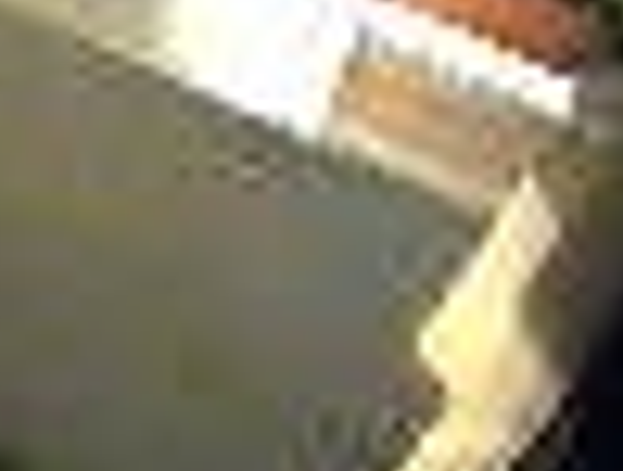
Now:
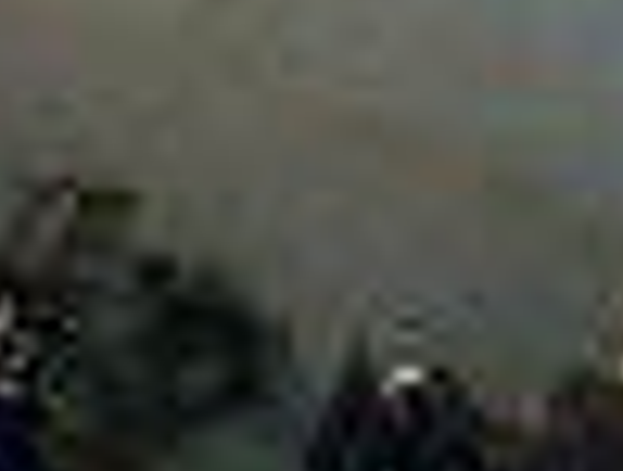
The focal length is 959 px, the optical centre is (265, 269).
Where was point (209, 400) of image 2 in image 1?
out of view
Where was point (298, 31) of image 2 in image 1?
[207, 300]
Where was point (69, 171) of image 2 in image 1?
out of view
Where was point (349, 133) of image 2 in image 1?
[255, 403]
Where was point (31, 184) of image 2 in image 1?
out of view
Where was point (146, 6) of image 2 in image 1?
[51, 266]
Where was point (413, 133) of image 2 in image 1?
[320, 405]
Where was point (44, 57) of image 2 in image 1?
out of view
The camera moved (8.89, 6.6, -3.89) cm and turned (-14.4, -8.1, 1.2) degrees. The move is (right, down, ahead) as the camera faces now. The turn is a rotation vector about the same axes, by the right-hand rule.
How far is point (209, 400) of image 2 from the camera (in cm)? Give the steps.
Match in image 1: out of view, so can't triangulate
Estimated depth ≈ 250.5 cm
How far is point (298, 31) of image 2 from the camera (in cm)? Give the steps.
Match in image 1: (207, 300)
Lens distortion: small
Corrected for the turn = (207, 300) rotated by (14.4, 8.1, -1.2) degrees = (342, 55)
Parallax in x = 342 - 298 = 44 px
Pixels from centre = 342 - 265 = 77 px
Depth = (focal length * move right - pixels from centre * move ahead) / parallax = (959 * 8.89 - 77 * (-3.89)) / 44 = (8525.51 - (-299.53)) / 44 = 8825.04 / 44 = 200.6 cm
